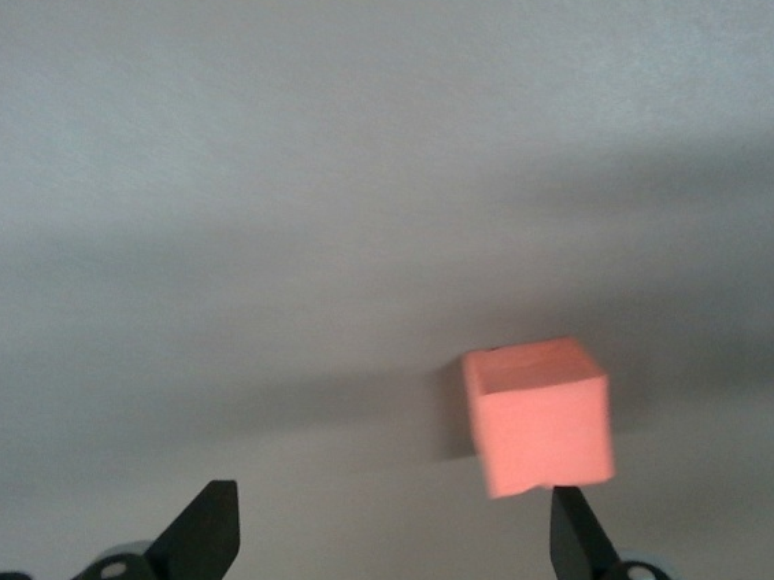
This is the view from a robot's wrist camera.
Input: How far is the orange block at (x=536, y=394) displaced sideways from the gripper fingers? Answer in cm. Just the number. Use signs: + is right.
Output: 6.1
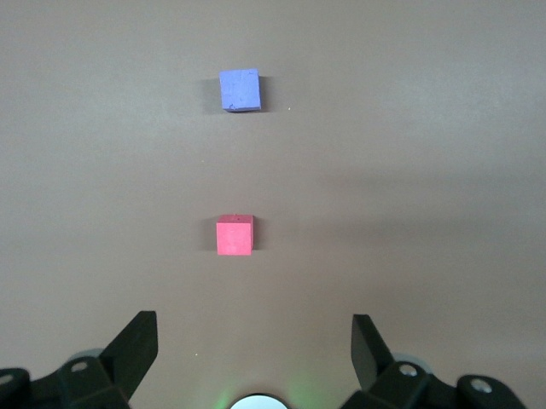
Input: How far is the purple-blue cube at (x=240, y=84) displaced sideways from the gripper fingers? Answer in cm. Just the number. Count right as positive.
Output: -4.7
